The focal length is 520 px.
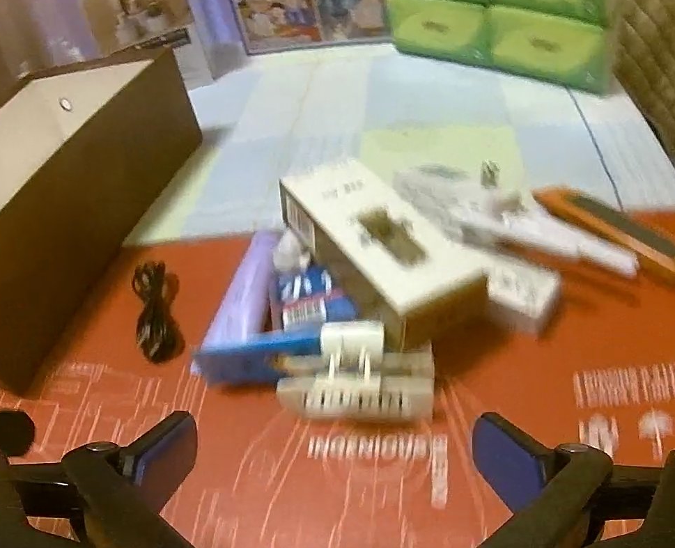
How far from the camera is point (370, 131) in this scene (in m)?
0.501

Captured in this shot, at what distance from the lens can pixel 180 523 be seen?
267 mm

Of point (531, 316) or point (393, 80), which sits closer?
point (531, 316)

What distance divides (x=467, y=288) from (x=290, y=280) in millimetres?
121

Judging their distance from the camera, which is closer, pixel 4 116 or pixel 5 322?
pixel 5 322

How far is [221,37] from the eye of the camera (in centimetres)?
70.2

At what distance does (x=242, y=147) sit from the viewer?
526 millimetres

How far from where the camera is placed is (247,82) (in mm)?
636

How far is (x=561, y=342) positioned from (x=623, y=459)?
0.087 metres

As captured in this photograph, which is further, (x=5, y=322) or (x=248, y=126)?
(x=248, y=126)

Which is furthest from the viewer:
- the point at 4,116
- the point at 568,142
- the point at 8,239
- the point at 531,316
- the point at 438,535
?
the point at 4,116

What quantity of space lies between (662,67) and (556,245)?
536mm

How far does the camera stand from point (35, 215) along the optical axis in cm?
35.2

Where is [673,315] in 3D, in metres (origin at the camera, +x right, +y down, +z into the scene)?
(0.226, 0.026, 0.297)

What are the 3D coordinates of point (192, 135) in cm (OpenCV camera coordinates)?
(-15.6, -15.0, 53.4)

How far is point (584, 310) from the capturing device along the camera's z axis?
1.040ft

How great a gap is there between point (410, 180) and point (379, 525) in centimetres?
22.6

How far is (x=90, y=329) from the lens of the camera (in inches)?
15.37

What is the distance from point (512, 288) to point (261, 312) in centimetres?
16.6

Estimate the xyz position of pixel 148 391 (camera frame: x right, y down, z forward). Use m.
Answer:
(-0.131, 0.081, 0.338)

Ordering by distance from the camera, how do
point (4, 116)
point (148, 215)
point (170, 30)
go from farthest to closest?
point (170, 30) → point (4, 116) → point (148, 215)

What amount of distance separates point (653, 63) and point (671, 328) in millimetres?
532

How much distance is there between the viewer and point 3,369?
0.334 metres
